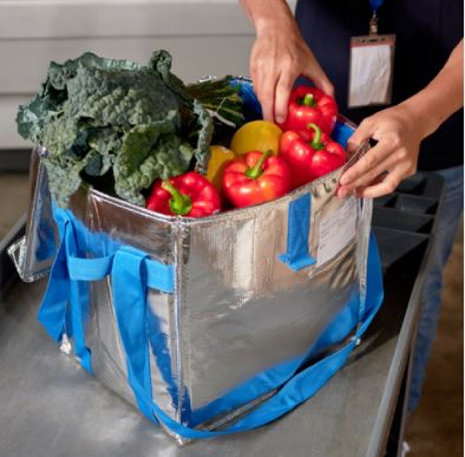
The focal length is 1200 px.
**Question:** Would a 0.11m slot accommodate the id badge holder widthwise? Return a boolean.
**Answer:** True

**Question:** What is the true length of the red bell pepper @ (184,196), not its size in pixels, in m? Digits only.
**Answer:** 0.08

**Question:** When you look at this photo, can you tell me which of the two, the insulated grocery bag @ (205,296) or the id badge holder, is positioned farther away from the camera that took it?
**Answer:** id badge holder

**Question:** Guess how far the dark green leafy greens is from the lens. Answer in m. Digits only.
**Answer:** 1.44

